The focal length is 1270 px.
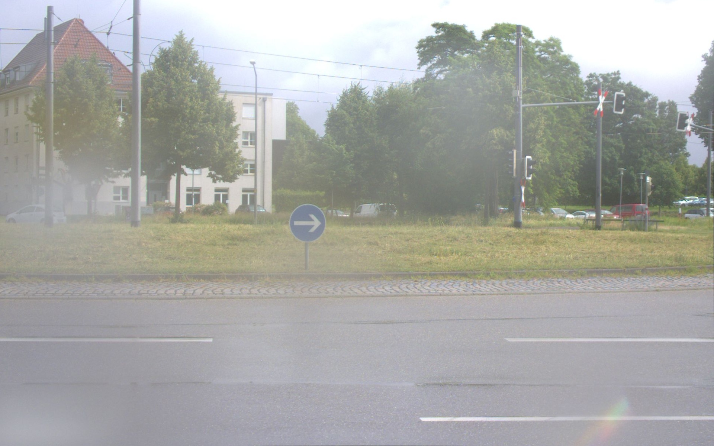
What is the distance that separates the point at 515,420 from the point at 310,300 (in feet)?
28.3

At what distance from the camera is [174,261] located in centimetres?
2044

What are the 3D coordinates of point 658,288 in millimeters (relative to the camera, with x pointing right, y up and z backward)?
(4584, -1050, -19240)

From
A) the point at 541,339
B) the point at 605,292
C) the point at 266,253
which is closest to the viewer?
the point at 541,339

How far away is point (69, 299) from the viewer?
16485mm

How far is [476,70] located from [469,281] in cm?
6110

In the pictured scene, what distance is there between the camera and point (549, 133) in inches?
2985

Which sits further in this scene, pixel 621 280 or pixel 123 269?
pixel 621 280

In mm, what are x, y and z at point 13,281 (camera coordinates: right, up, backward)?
(-4830, -893, -18036)

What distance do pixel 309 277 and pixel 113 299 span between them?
378cm

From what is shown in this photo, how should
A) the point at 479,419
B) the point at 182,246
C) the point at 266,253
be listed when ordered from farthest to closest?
the point at 182,246, the point at 266,253, the point at 479,419

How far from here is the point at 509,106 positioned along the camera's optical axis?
76.5 meters

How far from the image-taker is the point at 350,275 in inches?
767

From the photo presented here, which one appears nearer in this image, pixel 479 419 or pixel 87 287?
pixel 479 419

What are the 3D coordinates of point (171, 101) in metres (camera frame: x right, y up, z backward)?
(-11.29, 7.15, -78.41)

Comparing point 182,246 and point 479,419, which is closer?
point 479,419

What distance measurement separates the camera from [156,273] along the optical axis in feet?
61.1

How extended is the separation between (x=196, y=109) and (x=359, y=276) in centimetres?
6002

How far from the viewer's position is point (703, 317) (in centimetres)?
1500

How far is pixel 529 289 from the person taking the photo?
722 inches

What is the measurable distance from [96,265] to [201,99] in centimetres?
6034

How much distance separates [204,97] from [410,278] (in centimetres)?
6120

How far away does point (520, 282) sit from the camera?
763 inches
